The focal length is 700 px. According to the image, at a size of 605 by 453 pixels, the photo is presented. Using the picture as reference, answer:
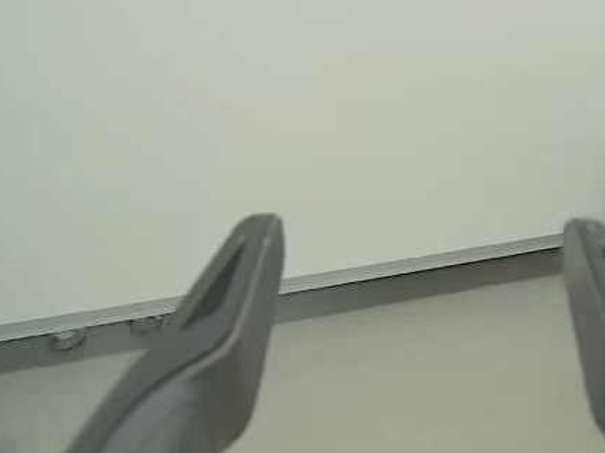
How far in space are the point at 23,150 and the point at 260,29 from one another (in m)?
0.240

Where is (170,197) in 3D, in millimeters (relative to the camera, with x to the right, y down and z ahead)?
(-126, -31, 712)

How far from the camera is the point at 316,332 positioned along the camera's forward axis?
0.828m

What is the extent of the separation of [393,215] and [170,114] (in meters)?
0.260

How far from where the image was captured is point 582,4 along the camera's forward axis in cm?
66.9

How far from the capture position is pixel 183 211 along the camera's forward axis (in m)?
0.724

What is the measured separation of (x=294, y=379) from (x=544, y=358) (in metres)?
0.277

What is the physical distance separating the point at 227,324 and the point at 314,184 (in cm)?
64.4

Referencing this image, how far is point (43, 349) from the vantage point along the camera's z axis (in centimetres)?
84.4

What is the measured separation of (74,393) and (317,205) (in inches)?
12.74

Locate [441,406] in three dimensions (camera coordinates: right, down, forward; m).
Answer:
(0.146, 0.186, 0.717)

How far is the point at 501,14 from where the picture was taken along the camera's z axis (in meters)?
0.663

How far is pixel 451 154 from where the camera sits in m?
0.738

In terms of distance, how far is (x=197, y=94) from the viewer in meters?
0.662

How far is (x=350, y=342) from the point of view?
2.657ft

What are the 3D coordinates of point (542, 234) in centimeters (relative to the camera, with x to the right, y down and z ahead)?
(29.1, 0.9, 81.3)

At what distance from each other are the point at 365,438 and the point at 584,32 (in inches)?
18.59

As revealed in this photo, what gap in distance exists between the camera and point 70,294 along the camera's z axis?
2.472ft
